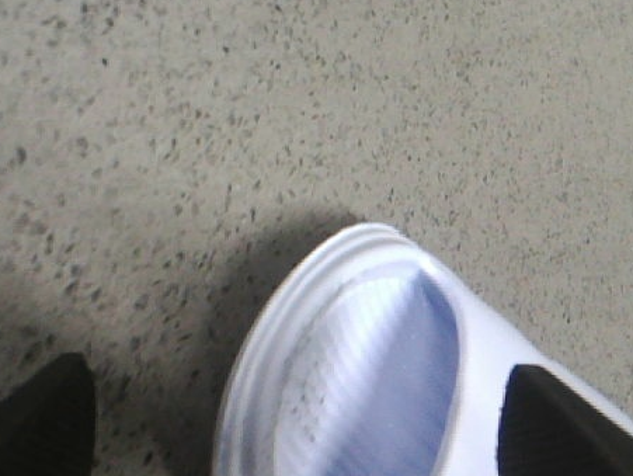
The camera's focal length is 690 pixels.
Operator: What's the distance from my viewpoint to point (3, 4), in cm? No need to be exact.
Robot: 13 centimetres
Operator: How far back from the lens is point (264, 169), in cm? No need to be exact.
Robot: 18 centimetres
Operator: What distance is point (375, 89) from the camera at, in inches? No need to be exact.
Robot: 9 inches
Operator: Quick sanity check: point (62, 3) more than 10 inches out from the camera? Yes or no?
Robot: no
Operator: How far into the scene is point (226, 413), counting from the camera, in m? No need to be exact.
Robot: 0.14 metres
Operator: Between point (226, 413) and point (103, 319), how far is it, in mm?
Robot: 33 millimetres
